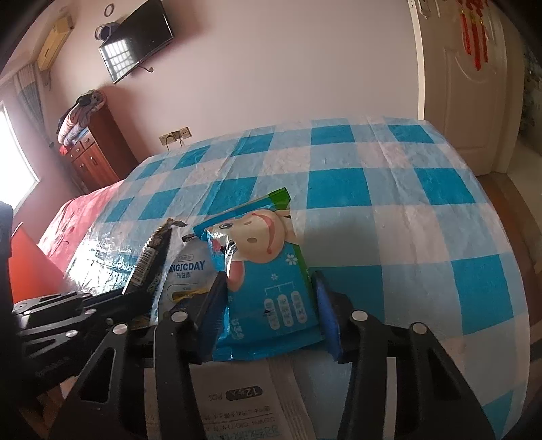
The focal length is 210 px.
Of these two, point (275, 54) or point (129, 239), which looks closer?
point (129, 239)

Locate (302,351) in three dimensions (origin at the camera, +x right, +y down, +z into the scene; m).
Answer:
(0.017, 0.074, 0.103)

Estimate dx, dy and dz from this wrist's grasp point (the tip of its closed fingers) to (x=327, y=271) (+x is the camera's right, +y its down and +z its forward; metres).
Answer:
(0.035, -0.005, 0.005)

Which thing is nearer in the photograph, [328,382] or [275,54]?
[328,382]

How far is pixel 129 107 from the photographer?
128.5cm

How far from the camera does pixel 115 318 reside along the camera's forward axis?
94 millimetres

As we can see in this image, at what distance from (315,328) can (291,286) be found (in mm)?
27

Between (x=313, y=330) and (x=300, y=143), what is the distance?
0.22 m

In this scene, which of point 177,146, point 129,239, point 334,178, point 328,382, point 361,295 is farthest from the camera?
point 177,146

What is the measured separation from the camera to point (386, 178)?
0.17 m

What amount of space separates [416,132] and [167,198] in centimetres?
35.3

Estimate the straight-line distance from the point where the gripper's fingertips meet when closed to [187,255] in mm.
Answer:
67

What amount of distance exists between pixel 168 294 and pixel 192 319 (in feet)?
0.24

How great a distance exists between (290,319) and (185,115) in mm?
1633

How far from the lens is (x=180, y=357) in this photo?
55 millimetres

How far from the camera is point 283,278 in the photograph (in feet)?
0.35

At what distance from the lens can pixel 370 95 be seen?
3.135 feet

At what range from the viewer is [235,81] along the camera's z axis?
1073 millimetres

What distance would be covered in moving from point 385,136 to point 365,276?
198mm

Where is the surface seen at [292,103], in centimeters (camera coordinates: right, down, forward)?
(12.2, -74.2, 112.8)

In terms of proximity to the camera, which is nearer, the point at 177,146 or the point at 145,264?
the point at 145,264

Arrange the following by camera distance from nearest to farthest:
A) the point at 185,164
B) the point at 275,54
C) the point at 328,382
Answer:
1. the point at 328,382
2. the point at 185,164
3. the point at 275,54

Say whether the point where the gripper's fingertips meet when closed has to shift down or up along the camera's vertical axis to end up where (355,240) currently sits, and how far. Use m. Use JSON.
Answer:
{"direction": "up", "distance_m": 0.024}

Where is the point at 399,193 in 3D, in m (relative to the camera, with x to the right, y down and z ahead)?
(0.113, -0.028, 0.160)

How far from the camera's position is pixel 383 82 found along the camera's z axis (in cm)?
86.6

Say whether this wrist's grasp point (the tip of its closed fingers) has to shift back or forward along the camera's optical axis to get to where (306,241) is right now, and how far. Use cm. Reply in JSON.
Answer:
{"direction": "forward", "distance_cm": 2.5}

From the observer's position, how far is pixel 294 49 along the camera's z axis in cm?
85.6
